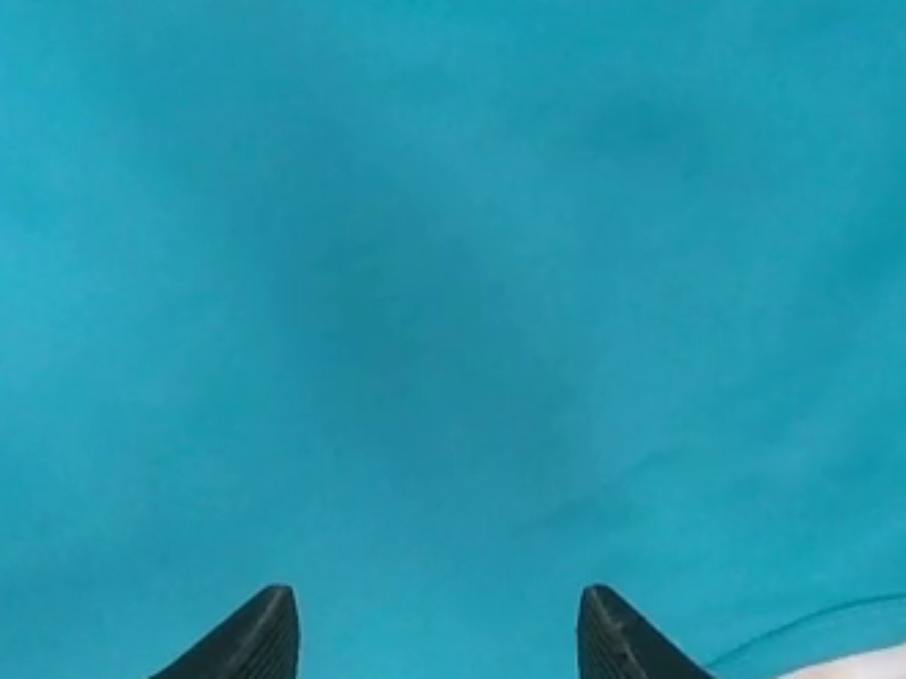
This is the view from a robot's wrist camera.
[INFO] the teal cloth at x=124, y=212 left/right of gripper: Left.
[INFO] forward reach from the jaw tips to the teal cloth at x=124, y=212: 0.14 m.
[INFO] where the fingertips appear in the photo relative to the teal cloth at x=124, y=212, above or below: Below.
